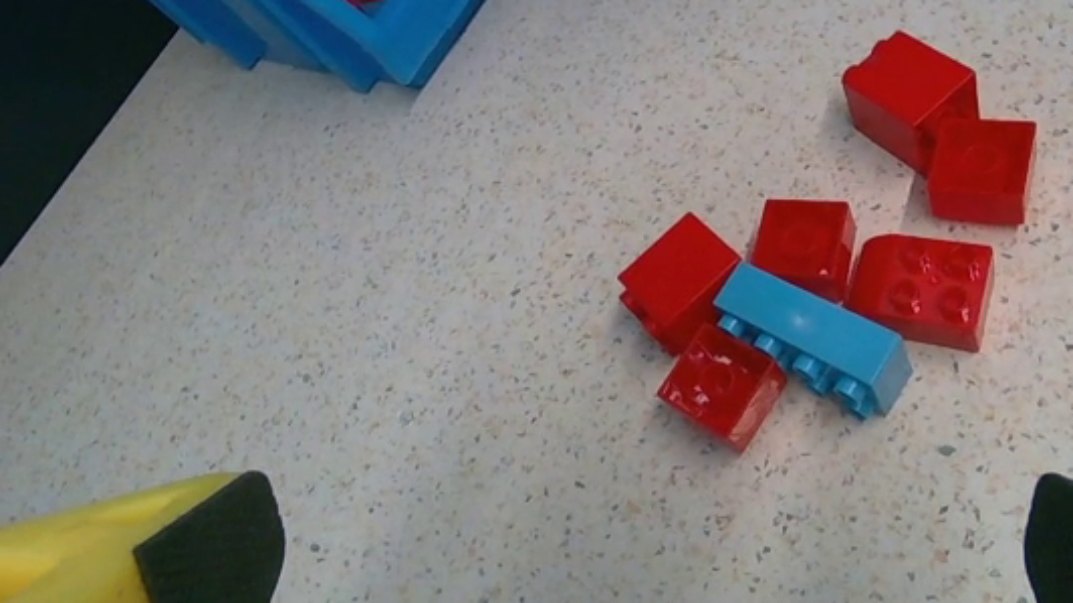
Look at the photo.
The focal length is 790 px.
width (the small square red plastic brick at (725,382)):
3.5 cm.
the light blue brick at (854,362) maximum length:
6.8 cm.
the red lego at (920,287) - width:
4.4 cm.
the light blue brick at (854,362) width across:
2.6 cm.
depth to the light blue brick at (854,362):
24.7 cm.
